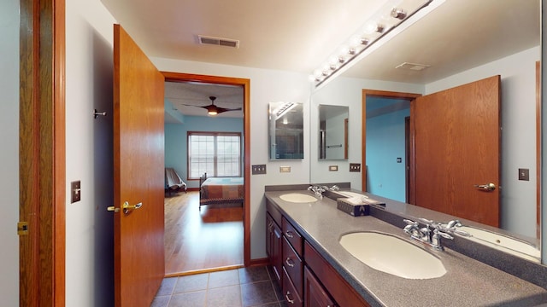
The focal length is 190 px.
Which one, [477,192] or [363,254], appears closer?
[477,192]

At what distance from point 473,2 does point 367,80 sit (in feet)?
2.38

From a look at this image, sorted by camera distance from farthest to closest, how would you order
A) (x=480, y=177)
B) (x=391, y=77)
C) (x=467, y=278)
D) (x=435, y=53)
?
(x=391, y=77)
(x=435, y=53)
(x=480, y=177)
(x=467, y=278)

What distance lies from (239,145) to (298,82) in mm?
4792

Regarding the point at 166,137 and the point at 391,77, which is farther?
the point at 166,137

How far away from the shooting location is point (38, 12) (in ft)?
2.92

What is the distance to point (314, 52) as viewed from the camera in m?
1.87

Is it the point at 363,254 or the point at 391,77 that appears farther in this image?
the point at 391,77

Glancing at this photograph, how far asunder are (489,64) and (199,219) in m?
4.16

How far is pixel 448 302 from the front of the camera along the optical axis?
0.56 metres

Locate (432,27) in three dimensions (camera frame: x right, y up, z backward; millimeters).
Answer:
(880, 696, -1067)

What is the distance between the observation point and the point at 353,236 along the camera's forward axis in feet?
3.53

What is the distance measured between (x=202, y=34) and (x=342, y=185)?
73.4 inches

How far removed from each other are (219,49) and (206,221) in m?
3.08

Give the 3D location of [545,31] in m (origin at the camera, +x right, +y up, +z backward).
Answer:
(0.91, 0.41, -0.65)

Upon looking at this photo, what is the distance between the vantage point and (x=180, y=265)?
2197mm

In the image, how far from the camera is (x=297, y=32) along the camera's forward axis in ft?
5.11

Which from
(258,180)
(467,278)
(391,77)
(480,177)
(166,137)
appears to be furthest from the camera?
(166,137)

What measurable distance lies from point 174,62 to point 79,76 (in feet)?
3.40

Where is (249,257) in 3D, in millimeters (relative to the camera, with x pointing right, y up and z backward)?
(-266, -1177, -2191)

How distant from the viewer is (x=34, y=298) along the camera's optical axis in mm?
868

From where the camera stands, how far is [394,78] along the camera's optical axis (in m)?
1.30

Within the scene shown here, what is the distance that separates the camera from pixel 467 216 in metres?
0.90
